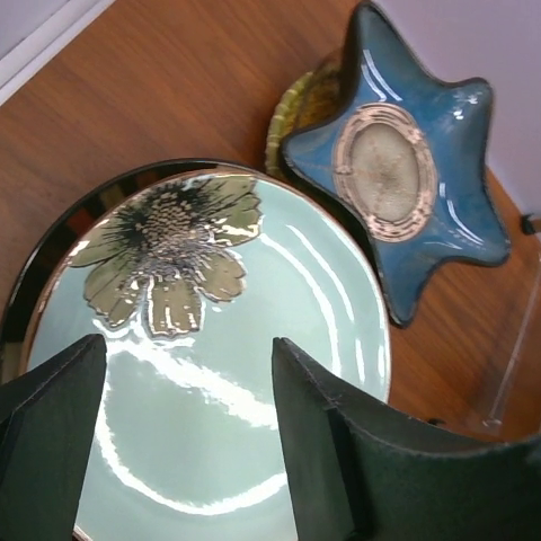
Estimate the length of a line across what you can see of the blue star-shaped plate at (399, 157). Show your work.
True size ≈ 18.0 cm
Edge pixels: (342, 66), (486, 265)
Size in the image = √((486 - 342)² + (265 - 66)²) = 246 px
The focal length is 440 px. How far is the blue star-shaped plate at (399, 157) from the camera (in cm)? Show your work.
Depth = focal length × true size / size in the image = 440 × 18.0 / 246 = 32.2 cm
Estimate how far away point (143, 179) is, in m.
0.22
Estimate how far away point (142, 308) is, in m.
0.21
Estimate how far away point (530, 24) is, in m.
0.34
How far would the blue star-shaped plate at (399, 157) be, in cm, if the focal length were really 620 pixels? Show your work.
Depth = focal length × true size / size in the image = 620 × 18.0 / 246 = 45.4 cm
